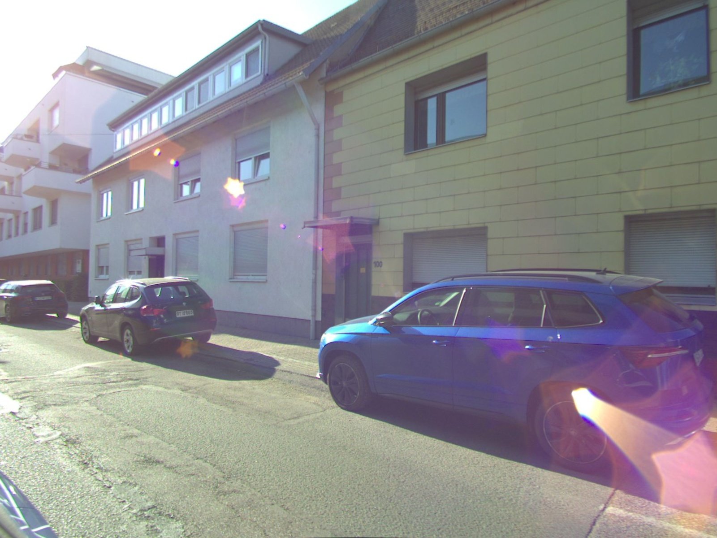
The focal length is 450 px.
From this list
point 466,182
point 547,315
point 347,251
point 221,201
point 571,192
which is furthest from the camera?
point 221,201

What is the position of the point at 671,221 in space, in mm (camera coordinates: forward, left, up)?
(5864, -4112, 608)

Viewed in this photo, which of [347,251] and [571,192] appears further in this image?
[347,251]

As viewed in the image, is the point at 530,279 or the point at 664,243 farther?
the point at 530,279

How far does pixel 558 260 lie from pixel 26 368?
10.5 m

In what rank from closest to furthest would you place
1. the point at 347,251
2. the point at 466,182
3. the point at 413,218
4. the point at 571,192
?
the point at 571,192
the point at 466,182
the point at 413,218
the point at 347,251

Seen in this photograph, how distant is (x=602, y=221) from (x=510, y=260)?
1470mm

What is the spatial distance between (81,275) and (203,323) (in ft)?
74.3

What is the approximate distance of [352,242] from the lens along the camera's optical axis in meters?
9.89

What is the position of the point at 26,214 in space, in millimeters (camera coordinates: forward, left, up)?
(32386, 24050, 3798)

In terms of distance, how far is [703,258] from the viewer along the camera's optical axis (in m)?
5.84

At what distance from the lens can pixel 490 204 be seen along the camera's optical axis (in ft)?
25.0

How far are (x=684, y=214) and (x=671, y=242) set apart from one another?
0.45m

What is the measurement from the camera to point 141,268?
17723 millimetres

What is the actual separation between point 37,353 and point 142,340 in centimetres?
475

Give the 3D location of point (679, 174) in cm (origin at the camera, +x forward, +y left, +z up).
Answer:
(582, -419, 120)

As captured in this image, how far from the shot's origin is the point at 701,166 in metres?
5.66

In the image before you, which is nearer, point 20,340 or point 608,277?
point 608,277

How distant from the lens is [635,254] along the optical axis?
6.38 metres

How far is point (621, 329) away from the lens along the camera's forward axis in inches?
140

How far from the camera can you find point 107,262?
2050 cm

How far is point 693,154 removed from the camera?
574 cm

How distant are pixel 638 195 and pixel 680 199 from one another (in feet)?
1.56
